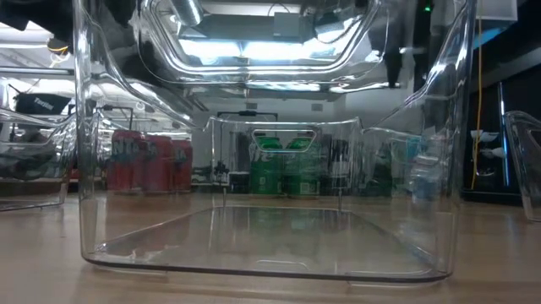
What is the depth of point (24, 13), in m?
0.324
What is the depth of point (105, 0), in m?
0.324
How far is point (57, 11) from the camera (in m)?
0.320
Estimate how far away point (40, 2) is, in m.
0.316
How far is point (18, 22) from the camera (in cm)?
34.3
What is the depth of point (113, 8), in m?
0.329
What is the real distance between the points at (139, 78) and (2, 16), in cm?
16.7
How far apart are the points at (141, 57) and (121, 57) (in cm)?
2.2
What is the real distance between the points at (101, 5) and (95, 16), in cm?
7.7
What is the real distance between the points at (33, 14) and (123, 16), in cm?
9.6
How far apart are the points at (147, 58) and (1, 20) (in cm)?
17.1
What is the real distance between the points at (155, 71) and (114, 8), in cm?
8.5
